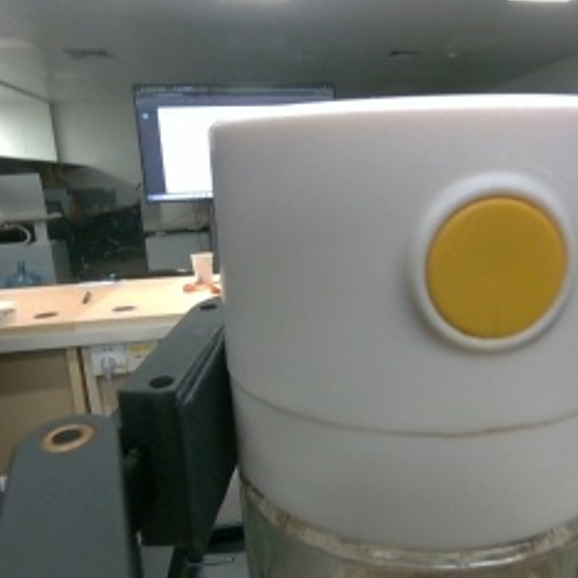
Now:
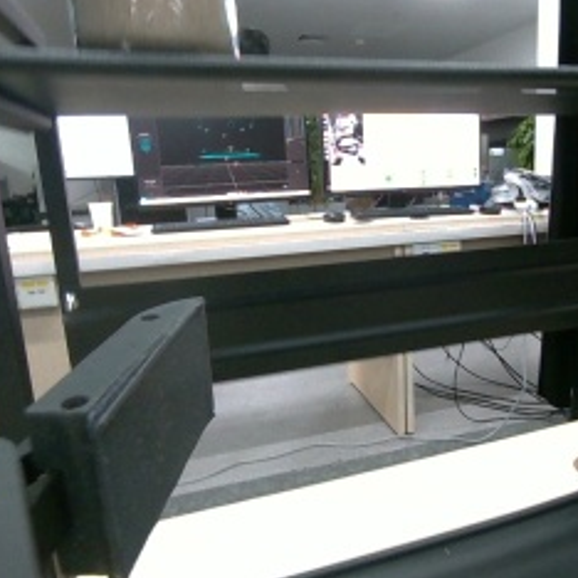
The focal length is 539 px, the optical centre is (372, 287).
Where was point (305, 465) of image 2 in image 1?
hidden
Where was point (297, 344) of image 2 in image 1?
out of view
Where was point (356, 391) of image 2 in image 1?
hidden
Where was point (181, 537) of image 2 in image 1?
out of view
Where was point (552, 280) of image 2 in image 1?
out of view
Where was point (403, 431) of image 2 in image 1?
hidden
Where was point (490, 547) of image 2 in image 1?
out of view
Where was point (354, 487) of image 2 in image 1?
out of view
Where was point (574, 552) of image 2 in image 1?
out of view
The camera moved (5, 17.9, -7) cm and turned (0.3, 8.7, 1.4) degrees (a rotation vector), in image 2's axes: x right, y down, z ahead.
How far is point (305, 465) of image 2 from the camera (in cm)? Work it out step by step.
Match in image 1: hidden, so can't triangulate
Estimated depth ~ 156.1 cm
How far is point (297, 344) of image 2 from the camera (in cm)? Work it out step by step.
Match in image 1: out of view, so can't triangulate
Estimated depth ~ 28.4 cm
